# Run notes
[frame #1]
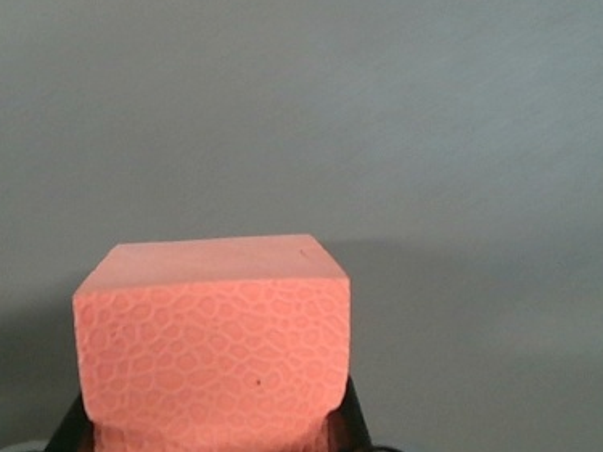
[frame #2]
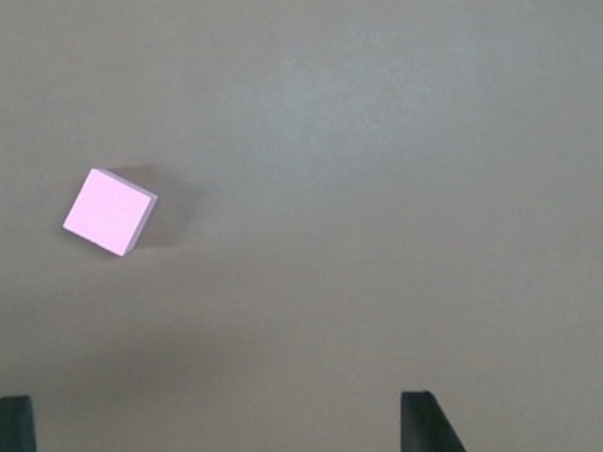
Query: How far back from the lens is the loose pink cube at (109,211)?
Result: 21.6 inches.
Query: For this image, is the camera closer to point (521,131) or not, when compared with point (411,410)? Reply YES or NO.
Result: NO.
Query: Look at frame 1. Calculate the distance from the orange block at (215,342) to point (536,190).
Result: 6.3 inches.
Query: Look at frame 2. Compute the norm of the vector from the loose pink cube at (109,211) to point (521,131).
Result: 16.3 inches.
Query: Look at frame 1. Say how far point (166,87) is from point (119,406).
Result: 5.6 inches.
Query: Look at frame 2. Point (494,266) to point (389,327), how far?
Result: 4.9 inches.
